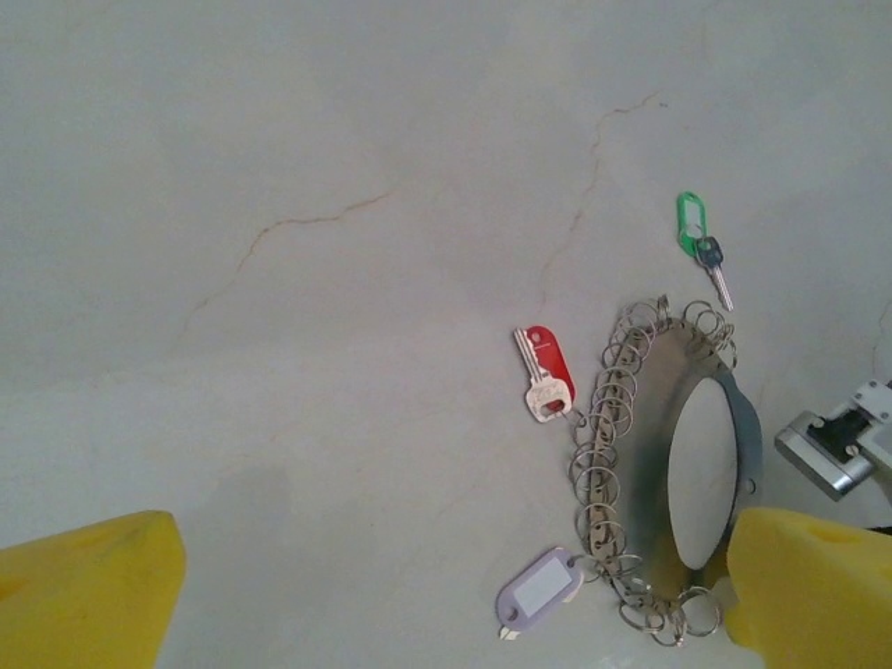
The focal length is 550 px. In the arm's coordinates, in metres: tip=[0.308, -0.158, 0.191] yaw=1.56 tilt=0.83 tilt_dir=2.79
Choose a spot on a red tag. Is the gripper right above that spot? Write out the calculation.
Red tag: at (547, 347)
Where the gripper would land: (328, 524)
Gap right in the picture ~ 0.115 m
Gap up in the picture ~ 0.091 m
Picture right, in the arm's axes = (cos(yaw), sin(yaw)) = (cos(1.56), sin(1.56)) = (0.011, 1.000)
Picture up, in the arm's axes = (-sin(yaw), cos(yaw)) = (-1.000, 0.011)
Move = gap right * picture right + gap up * picture up = 0.115 * (0.011, 1.000) + 0.091 * (-1.000, 0.011) = (-0.090, 0.116) m
New position = tip + move = (0.308, -0.158) + (-0.090, 0.116) = (0.218, -0.042) m
Distance to move = sqrt((-0.090)**2 + 0.116**2) = 0.147 m
Lined up (within 0.02 m)? 0.147 >= 0.02, so no
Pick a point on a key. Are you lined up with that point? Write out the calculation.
Key: at (711, 257)
Where the gripper would land: (328, 524)
Gap right in the picture ~ 0.245 m
Gap up in the picture ~ 0.166 m
Picture right, in the arm's axes = (cos(yaw), sin(yaw)) = (cos(1.56), sin(1.56)) = (0.011, 1.000)
Picture up, in the arm's axes = (-sin(yaw), cos(yaw)) = (-1.000, 0.011)
Move = gap right * picture right + gap up * picture up = 0.245 * (0.011, 1.000) + 0.166 * (-1.000, 0.011) = (-0.163, 0.247) m
New position = tip + move = (0.308, -0.158) + (-0.163, 0.247) = (0.145, 0.089) m
Distance to move = sqrt((-0.163)**2 + 0.247**2) = 0.296 m
Lined up (within 0.02 m)? 0.296 >= 0.02, so no
